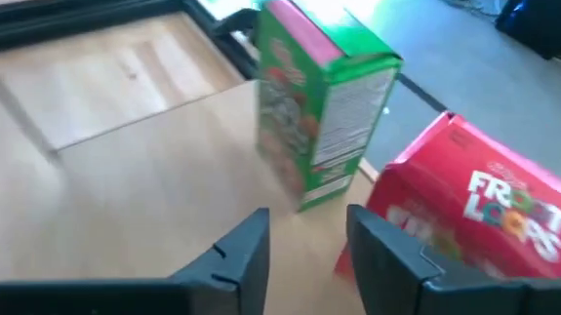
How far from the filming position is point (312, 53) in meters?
0.138

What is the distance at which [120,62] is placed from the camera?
384 millimetres

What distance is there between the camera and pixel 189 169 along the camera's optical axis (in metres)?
0.243

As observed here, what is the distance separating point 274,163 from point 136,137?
0.118m

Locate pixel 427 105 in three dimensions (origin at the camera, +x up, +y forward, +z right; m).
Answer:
(0.278, 1.699, 0.793)

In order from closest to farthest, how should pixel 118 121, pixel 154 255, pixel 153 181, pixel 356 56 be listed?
pixel 356 56 < pixel 154 255 < pixel 153 181 < pixel 118 121

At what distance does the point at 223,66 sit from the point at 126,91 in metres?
0.117

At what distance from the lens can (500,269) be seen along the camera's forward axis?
96 millimetres

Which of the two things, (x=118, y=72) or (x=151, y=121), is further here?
(x=118, y=72)

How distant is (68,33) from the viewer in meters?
0.410

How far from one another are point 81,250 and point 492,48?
260.7 centimetres

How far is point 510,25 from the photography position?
216.8 centimetres

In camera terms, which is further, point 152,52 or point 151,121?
point 152,52

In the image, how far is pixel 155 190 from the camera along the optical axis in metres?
0.229

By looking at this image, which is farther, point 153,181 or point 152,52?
point 152,52

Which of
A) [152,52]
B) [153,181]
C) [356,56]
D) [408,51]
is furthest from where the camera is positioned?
[408,51]

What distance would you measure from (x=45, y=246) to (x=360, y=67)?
264 mm

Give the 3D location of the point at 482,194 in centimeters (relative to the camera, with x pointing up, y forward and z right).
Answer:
(-1.1, 9.6, 6.2)

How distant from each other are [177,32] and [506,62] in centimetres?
231.8

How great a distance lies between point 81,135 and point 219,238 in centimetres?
20.1

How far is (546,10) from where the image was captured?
6.400 ft

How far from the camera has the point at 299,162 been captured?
0.622ft

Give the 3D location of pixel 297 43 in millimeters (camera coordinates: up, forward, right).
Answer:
(52, 144, 8)
